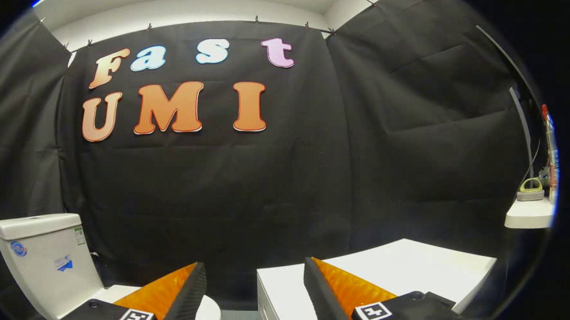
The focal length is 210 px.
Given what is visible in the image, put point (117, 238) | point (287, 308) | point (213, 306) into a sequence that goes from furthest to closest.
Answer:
point (117, 238) → point (213, 306) → point (287, 308)

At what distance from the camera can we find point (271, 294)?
0.356 metres

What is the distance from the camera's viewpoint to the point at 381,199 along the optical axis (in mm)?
1008

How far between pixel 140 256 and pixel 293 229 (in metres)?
1.004

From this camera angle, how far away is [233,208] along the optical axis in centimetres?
109.2

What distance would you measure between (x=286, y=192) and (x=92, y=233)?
1.407 metres

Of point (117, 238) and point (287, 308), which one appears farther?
point (117, 238)

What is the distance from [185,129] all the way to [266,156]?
0.503 metres

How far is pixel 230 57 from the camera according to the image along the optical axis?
1.183 m

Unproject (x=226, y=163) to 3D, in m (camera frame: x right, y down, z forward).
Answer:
(-0.318, 0.018, 1.109)

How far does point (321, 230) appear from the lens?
3.808 feet

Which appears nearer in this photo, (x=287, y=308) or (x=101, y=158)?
(x=287, y=308)

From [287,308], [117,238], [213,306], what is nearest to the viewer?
[287,308]

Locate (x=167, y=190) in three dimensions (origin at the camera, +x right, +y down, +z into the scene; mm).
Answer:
(-655, 193, 1019)

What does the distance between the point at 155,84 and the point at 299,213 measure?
129.4cm

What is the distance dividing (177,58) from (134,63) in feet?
1.147

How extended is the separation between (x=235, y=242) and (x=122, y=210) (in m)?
0.748

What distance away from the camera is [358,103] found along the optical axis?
45.92 inches

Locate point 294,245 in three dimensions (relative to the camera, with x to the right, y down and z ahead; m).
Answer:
(0.074, 0.580, 1.142)

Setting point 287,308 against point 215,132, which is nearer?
point 287,308

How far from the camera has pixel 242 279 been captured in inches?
41.60

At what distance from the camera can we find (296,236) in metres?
1.148

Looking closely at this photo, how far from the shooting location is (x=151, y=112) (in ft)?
3.387
